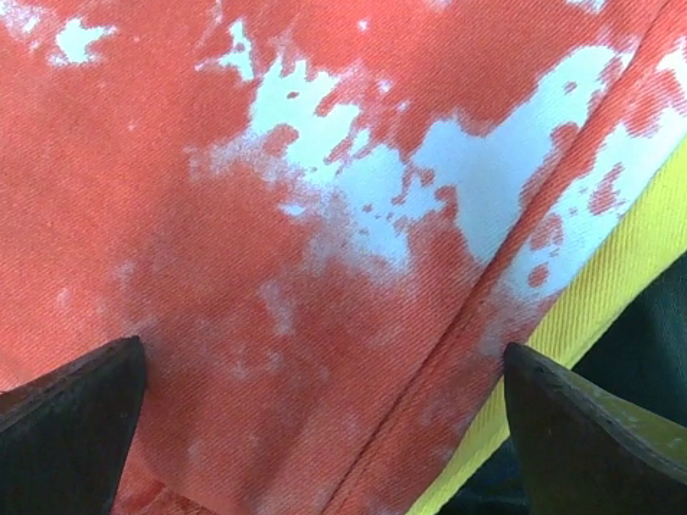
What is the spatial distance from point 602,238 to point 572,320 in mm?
35

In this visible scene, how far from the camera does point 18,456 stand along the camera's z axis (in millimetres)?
92

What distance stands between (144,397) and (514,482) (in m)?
0.137

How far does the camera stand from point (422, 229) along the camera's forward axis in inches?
5.75

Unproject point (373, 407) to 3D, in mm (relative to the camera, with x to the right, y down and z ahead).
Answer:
(7, 34, 138)

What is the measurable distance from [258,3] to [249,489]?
121 millimetres

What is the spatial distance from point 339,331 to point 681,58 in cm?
9.8

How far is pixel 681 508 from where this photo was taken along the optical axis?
0.228 feet

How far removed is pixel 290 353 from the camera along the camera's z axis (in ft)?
0.479

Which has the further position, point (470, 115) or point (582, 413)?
point (470, 115)

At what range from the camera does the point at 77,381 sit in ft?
0.372

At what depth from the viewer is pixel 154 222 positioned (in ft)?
0.513

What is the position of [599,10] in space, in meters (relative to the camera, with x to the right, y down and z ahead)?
(0.058, -0.055, 0.141)

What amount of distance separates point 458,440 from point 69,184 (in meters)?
0.115

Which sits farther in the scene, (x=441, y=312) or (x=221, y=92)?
(x=221, y=92)

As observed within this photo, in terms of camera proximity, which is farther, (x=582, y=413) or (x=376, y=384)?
(x=376, y=384)

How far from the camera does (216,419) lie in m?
0.146

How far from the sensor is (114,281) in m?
0.154

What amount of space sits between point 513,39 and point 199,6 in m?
0.080

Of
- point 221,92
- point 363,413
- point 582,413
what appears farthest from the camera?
point 221,92

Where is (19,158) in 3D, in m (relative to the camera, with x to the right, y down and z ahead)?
(-0.082, -0.025, 0.158)

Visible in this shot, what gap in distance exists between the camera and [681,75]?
138mm

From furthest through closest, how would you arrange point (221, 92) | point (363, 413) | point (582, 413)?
point (221, 92), point (363, 413), point (582, 413)
